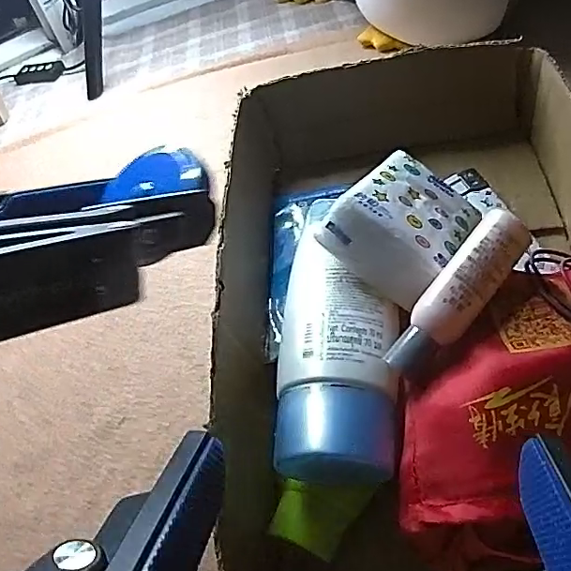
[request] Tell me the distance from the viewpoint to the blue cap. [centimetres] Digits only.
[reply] 19.5
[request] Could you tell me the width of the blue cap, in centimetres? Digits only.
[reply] 4.4
